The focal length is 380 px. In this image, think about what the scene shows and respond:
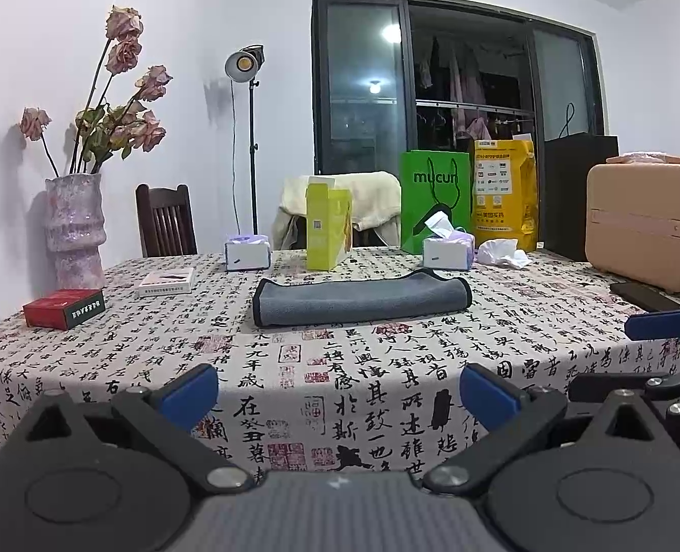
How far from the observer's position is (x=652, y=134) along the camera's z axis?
2.486m

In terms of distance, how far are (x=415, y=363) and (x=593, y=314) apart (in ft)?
1.010

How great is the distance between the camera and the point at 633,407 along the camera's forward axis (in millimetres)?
69

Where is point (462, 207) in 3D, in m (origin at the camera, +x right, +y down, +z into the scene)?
(0.329, -0.184, 0.978)

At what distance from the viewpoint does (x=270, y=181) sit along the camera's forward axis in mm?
2290

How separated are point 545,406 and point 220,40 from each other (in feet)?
8.499

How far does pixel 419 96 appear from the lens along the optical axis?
3370mm

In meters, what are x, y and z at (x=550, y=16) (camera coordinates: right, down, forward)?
(1.735, -2.131, 2.220)

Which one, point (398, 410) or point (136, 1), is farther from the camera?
point (136, 1)

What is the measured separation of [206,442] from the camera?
33.5 cm

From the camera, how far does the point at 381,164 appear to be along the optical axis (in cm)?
252.4

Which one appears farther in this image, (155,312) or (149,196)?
(149,196)

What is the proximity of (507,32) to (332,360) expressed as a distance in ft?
11.203

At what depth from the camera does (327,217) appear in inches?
31.16

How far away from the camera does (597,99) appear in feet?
7.914

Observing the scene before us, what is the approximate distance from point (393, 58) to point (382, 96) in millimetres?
304

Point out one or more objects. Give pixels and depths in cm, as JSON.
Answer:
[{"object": "calligraphy-print tablecloth", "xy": [342, 367], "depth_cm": 36.9}, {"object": "grey towel", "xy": [362, 302], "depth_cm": 49.7}, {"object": "tan case", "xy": [652, 232], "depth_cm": 53.3}, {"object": "red box", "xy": [63, 309], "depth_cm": 44.9}, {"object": "yellow-green carton", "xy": [328, 230], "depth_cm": 79.8}, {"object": "flat white box", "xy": [167, 283], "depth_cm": 64.8}]

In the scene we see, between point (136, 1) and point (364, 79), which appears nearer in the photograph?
point (136, 1)
